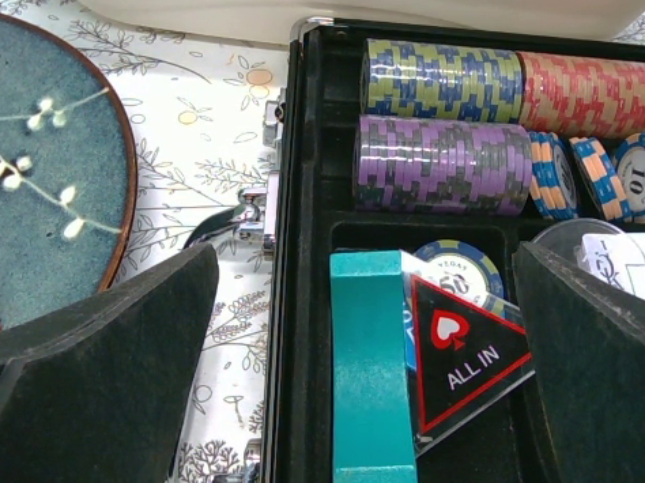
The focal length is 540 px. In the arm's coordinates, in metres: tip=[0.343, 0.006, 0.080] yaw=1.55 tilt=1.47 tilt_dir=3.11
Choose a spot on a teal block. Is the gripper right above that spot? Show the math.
Teal block: at (373, 446)
Going straight down, the gripper lands at: (351, 306)
Error right in the picture ≈ 0.009 m
Error up in the picture ≈ -0.042 m
Picture right, in the arm's axes = (cos(yaw), sin(yaw)) = (cos(1.55), sin(1.55)) = (0.021, 1.000)
Picture up, in the arm's axes = (-sin(yaw), cos(yaw)) = (-1.000, 0.021)
Move = error right * picture right + error up * picture up = 0.009 * (0.021, 1.000) + (-0.042) * (-1.000, 0.021) = (0.042, 0.008) m
New position = tip + move = (0.343, 0.006) + (0.042, 0.008) = (0.385, 0.014) m
Distance to move = sqrt(0.042^2 + 0.008^2) = 0.043 m
Lined up (within 0.02 m)? 0.043 >= 0.02, so no
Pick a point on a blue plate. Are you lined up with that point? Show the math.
Blue plate: at (34, 154)
Going straight down, the gripper lands at: (351, 306)
Error right in the picture ≈ -0.129 m
Error up in the picture ≈ 0.063 m
Picture right, in the arm's axes = (cos(yaw), sin(yaw)) = (cos(1.55), sin(1.55)) = (0.021, 1.000)
Picture up, in the arm's axes = (-sin(yaw), cos(yaw)) = (-1.000, 0.021)
Move = error right * picture right + error up * picture up = -0.129 * (0.021, 1.000) + 0.063 * (-1.000, 0.021) = (-0.066, -0.128) m
New position = tip + move = (0.343, 0.006) + (-0.066, -0.128) = (0.277, -0.122) m
Distance to move = sqrt((-0.066)^2 + (-0.128)^2) = 0.144 m
Lined up (within 0.02 m)? 0.144 >= 0.02, so no
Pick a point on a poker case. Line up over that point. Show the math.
Poker case: at (497, 461)
Going straight down, the gripper lands at: (351, 306)
Error right in the picture ≈ 0.054 m
Error up in the picture ≈ -0.043 m
Picture right, in the arm's axes = (cos(yaw), sin(yaw)) = (cos(1.55), sin(1.55)) = (0.021, 1.000)
Picture up, in the arm's axes = (-sin(yaw), cos(yaw)) = (-1.000, 0.021)
Move = error right * picture right + error up * picture up = 0.054 * (0.021, 1.000) + (-0.043) * (-1.000, 0.021) = (0.044, 0.053) m
New position = tip + move = (0.343, 0.006) + (0.044, 0.053) = (0.387, 0.059) m
Distance to move = sqrt(0.044^2 + 0.053^2) = 0.069 m
Lined up already (within 0.02 m)? 0.069 >= 0.02, so no
